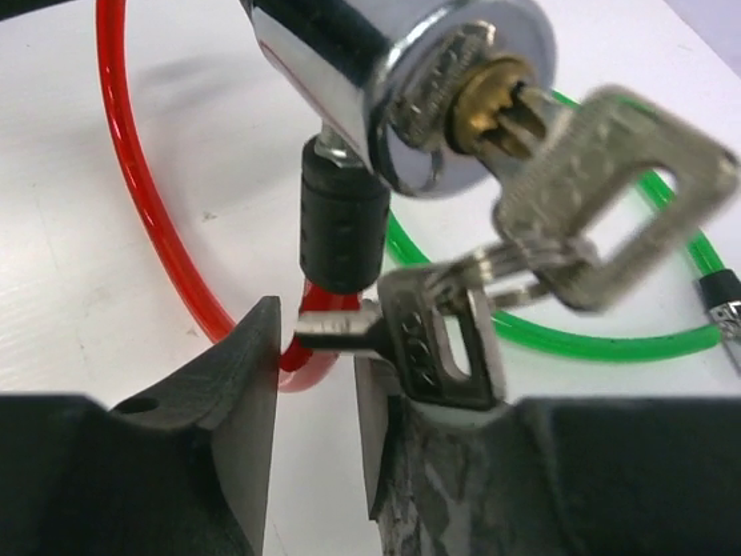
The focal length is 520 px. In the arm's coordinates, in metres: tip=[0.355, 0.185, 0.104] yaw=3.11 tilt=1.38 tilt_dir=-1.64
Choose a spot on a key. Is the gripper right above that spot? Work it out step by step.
Key: pixel (617, 138)
Where the gripper would land: (316, 312)
Error right in the image ≈ 0.018 m
Error up in the image ≈ -0.014 m (measured parallel to the ground, though from here the point appears above the landing spot)
Image right, in the arm's axes = (cos(yaw), sin(yaw)) = (cos(3.11), sin(3.11)) = (-1.000, 0.032)
Image up, in the arm's axes = (-sin(yaw), cos(yaw)) = (-0.032, -1.000)
Move = error right × image right + error up × image up = 0.018 × (-1.000, 0.032) + (-0.014) × (-0.032, -1.000) = (-0.018, 0.015) m
Target = tip + move = (0.355, 0.185) + (-0.018, 0.015) = (0.337, 0.200) m
Distance to move = √((-0.018)² + 0.015²) = 0.023 m
Lined up (within 0.02 m)? 0.023 ≥ 0.02, so no
